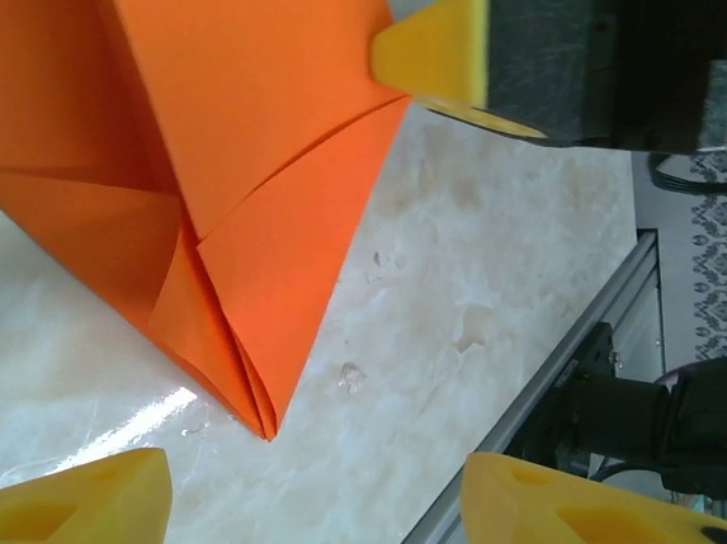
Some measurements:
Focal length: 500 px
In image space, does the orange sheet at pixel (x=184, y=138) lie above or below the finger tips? above
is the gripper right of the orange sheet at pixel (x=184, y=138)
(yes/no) yes
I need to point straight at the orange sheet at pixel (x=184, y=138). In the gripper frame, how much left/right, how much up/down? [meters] 0.03 meters left, then 0.05 meters up
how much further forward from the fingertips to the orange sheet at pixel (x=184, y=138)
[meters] 0.05 meters
